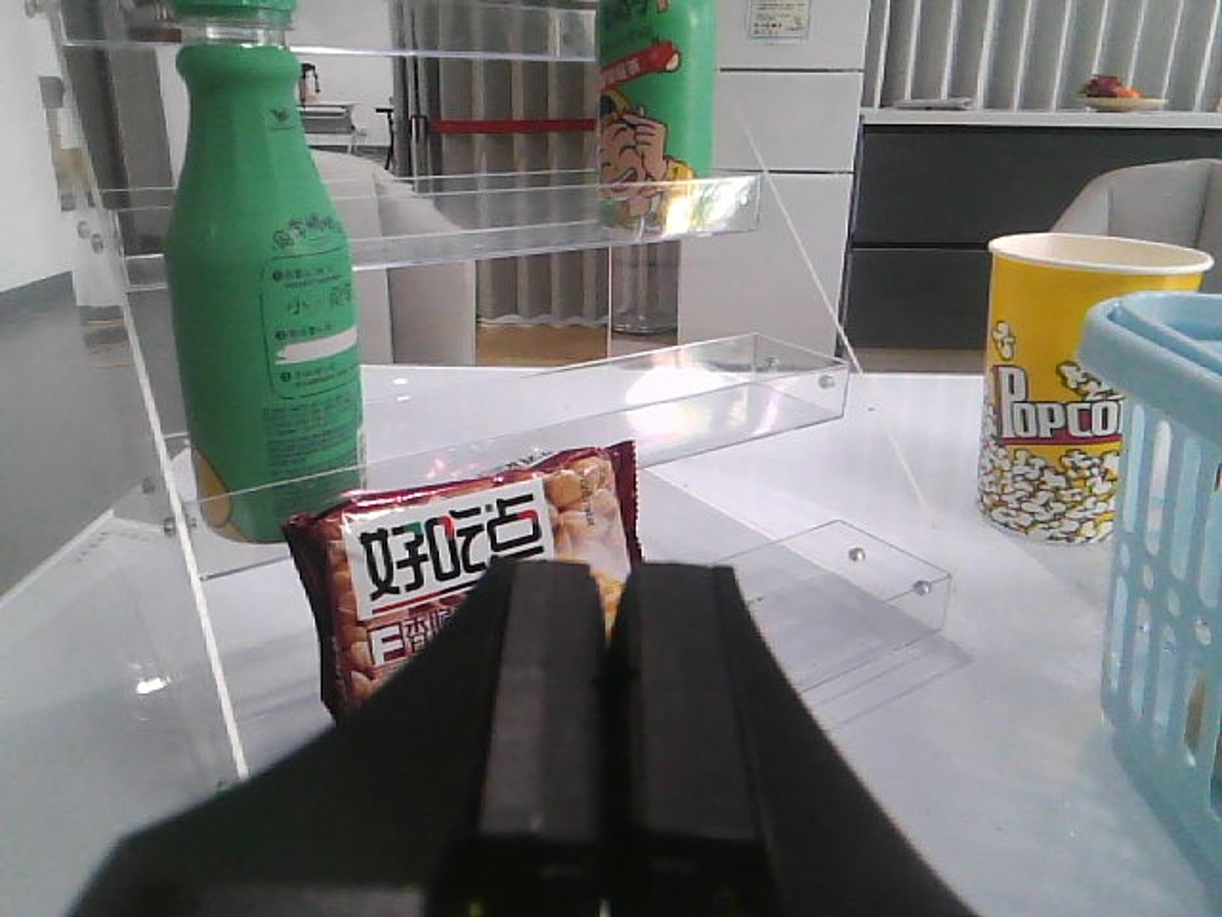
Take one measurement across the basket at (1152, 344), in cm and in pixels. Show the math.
Real span: about 20.2 cm
Opposite edges: (1150, 293), (1150, 799)
Span in the image = 799 - 293 = 506 px
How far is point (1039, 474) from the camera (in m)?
0.58
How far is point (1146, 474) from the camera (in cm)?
36.1
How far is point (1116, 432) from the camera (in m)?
0.56
